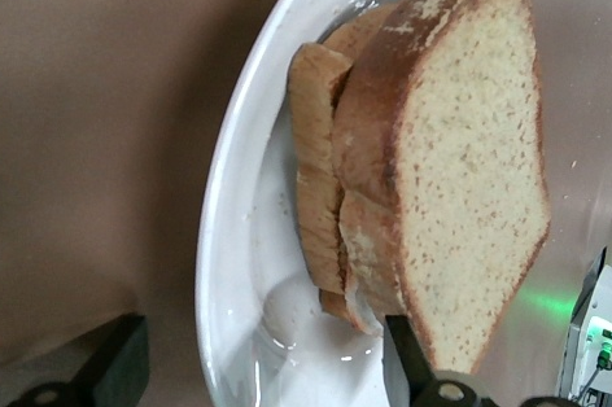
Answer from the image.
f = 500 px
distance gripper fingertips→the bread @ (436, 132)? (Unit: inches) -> 3.3
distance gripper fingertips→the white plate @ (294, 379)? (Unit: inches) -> 1.7
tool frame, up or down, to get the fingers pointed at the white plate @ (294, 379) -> down
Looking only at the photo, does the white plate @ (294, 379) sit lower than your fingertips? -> yes
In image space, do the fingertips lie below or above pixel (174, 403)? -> above
